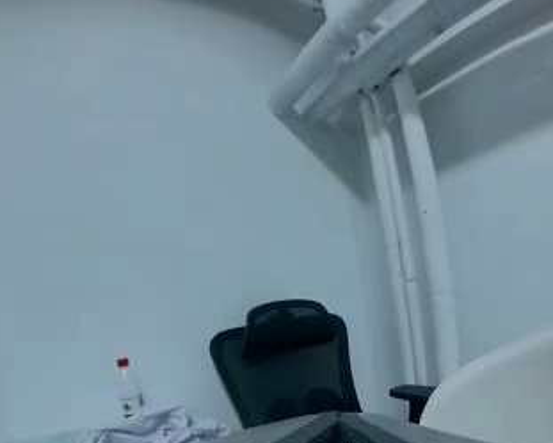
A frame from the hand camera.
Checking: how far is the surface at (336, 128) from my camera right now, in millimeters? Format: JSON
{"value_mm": 1521}

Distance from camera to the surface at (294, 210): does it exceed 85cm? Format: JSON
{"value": true}

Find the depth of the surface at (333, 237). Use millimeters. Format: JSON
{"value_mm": 1258}

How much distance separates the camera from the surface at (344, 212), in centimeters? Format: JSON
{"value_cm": 134.5}

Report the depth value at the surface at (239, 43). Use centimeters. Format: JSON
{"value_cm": 137.3}

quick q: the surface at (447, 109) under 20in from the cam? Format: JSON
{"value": false}

